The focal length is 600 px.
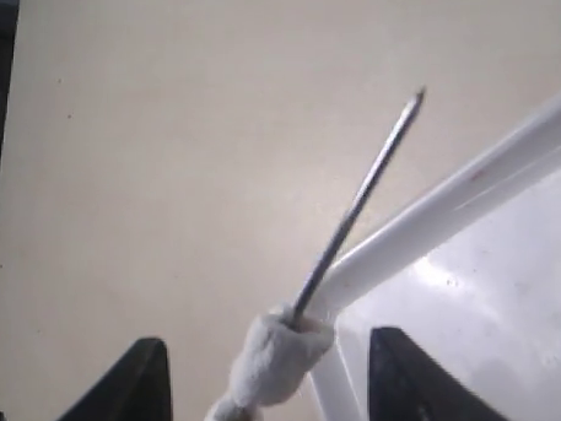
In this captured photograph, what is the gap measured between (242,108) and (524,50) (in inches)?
7.05

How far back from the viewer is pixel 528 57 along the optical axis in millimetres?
233

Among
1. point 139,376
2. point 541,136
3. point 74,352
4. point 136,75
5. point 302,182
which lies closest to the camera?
point 139,376

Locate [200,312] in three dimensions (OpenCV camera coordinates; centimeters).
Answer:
(-5.1, 6.5, 38.6)

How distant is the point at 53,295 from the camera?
23.04 inches

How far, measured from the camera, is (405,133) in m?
0.267

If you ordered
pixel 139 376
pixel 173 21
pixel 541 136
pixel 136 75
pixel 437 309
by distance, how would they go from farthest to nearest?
pixel 136 75 > pixel 173 21 > pixel 437 309 > pixel 541 136 > pixel 139 376

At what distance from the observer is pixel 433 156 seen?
26.0 centimetres

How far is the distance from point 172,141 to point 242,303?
0.142 meters

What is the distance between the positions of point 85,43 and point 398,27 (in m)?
0.387

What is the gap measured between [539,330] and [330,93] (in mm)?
154

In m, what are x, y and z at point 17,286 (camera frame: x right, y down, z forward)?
(-0.294, 0.085, 0.671)

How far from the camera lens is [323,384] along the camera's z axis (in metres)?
0.289

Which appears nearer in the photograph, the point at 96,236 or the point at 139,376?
the point at 139,376

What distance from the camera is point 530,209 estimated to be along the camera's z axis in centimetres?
22.5

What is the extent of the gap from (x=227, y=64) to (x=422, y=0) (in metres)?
0.149

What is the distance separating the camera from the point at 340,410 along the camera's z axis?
0.282 meters

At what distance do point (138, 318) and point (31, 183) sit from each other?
11.63 inches

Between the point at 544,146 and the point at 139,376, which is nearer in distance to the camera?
the point at 139,376

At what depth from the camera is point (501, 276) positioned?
0.231 metres

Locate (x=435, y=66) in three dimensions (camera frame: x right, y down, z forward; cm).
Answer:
(6.7, -6.2, 26.5)

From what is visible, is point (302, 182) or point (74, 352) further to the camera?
point (74, 352)

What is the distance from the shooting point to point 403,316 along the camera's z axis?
26.3 cm
